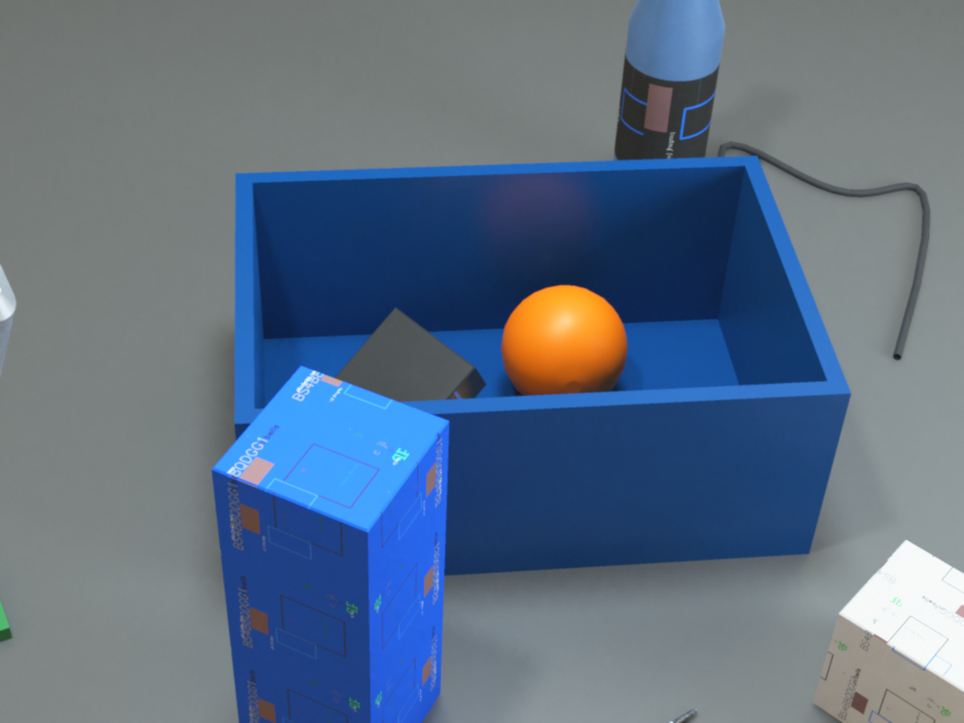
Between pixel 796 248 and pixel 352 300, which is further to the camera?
pixel 796 248

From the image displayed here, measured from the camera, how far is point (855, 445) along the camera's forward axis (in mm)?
946

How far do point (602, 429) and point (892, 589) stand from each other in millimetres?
157

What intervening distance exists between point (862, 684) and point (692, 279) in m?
0.302

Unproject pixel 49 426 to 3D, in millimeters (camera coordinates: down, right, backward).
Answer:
(37, -247, -934)

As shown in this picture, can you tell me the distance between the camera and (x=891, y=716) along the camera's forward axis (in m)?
0.776

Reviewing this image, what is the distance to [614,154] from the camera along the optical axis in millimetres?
1084

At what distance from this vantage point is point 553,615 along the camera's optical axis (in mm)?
846

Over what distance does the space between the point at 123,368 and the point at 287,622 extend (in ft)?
1.053

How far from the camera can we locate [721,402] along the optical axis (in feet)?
2.616

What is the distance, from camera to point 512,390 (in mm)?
965

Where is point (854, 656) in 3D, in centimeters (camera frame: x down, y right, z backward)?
(13.9, 17.6, -77.2)

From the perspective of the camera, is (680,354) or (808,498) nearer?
(808,498)

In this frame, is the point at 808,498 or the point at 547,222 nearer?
the point at 808,498

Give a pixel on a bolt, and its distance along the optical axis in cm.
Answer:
[684, 716], 79.8 cm

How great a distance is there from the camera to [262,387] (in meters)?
0.918

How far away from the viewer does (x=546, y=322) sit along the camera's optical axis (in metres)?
0.909

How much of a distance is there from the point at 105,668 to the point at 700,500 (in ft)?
1.024
